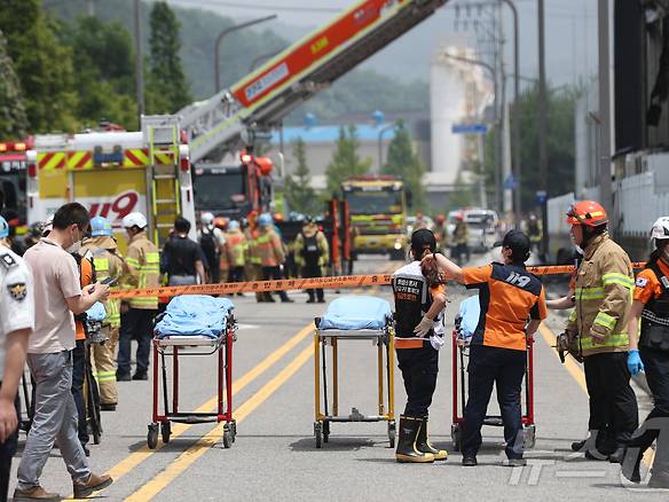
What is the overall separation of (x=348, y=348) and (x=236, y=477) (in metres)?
10.2

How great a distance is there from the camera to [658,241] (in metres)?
10.1

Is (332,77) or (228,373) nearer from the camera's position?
(228,373)

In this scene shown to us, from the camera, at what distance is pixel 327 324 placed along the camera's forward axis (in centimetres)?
1155

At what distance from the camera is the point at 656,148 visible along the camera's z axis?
127 feet

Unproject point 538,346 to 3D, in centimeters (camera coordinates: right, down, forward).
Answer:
(272, 127, 2099)

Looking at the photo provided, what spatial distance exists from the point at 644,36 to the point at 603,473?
107 feet

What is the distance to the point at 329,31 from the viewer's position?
34.9 metres

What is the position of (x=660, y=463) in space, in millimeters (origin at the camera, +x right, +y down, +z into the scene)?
(2065, 1346, 9993)

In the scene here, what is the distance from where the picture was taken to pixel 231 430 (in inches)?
468

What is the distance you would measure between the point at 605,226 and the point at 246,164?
25.0 m

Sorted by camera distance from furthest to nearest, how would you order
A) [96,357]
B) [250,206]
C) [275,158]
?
[275,158] > [250,206] > [96,357]

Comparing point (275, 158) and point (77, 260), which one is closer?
point (77, 260)

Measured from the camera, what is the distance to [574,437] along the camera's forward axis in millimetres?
12196

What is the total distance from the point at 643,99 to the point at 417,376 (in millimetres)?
31940

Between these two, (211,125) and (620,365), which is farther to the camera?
(211,125)

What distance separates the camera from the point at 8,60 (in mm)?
56762

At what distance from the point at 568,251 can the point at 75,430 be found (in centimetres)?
2578

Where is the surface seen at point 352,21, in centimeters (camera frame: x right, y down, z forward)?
(39, -502, 3450)

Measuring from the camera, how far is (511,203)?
228 feet

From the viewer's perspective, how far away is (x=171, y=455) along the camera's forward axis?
11465 millimetres

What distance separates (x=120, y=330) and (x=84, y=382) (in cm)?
531

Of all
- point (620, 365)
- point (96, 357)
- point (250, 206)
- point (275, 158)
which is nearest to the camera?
point (620, 365)
